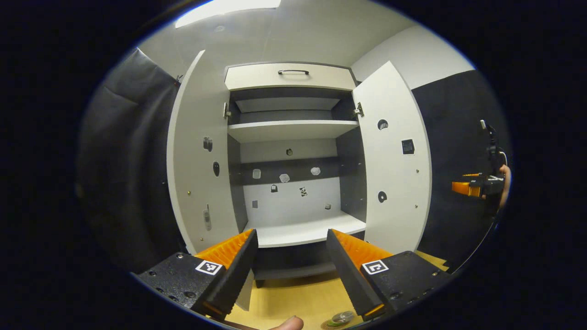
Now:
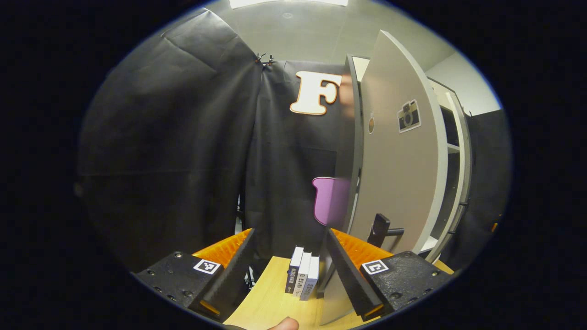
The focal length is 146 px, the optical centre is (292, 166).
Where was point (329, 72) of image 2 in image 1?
hidden
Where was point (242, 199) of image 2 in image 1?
hidden
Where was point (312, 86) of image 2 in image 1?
hidden
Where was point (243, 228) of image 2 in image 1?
hidden
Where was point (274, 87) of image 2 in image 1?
hidden
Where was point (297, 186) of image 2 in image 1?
hidden
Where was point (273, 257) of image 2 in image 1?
hidden
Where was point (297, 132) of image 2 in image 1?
hidden
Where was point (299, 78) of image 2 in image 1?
hidden
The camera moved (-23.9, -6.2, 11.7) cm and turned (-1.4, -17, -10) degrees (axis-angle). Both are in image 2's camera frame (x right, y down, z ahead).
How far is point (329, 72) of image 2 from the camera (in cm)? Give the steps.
Same point in image 1: hidden, so can't triangulate
Estimated depth ≈ 63.7 cm
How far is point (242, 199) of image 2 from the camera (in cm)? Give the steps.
Same point in image 1: hidden, so can't triangulate
Estimated depth ≈ 65.5 cm
